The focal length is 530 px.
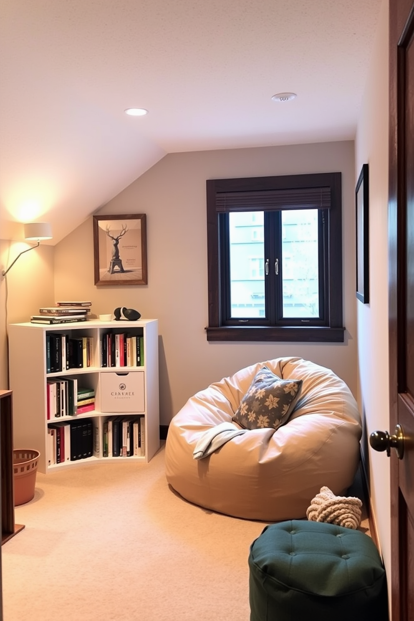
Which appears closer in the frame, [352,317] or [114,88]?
[114,88]

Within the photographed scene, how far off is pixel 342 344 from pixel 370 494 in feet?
4.67

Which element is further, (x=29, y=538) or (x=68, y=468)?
(x=68, y=468)

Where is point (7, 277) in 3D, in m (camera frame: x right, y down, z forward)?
(-1.41, -0.23, 3.75)

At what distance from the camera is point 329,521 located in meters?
2.39

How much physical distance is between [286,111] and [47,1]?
5.71 ft

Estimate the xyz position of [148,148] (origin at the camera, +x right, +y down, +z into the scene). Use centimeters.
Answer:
(-44, -123, 401)

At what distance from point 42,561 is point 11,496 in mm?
455

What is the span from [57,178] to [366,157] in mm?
2004

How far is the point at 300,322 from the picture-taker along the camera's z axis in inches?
166

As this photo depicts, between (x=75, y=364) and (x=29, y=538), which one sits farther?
(x=75, y=364)

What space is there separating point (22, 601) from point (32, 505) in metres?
1.00

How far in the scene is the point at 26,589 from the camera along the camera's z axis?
7.54ft

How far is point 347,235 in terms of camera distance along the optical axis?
404cm

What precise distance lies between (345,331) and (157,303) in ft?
5.02

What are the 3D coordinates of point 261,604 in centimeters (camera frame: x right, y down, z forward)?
(19, 102, 183)

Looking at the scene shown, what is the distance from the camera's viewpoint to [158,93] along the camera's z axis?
295 cm

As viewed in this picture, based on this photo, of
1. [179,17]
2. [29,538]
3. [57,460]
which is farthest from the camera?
[57,460]

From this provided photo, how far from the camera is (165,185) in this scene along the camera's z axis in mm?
4352

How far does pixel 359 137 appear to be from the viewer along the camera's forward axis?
3.37 metres

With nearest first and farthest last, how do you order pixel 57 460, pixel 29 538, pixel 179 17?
pixel 179 17, pixel 29 538, pixel 57 460

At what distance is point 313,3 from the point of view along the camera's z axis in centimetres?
206

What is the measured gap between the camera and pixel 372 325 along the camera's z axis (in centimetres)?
252
